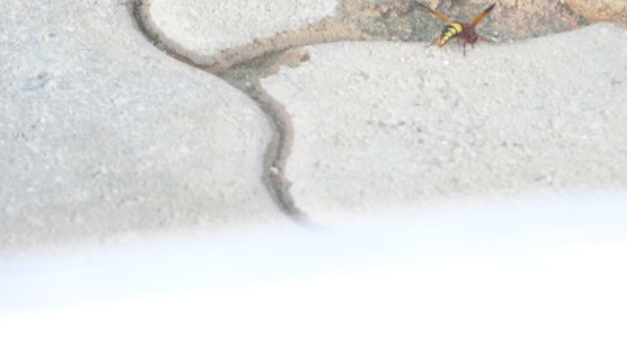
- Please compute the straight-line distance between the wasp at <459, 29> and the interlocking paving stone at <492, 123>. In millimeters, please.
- They're about 46 mm apart.
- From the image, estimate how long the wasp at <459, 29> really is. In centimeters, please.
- 2.9 cm.
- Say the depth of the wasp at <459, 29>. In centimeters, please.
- Looks like 58.9 cm.
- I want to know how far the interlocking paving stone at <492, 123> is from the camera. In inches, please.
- It's roughly 21.8 in from the lens.
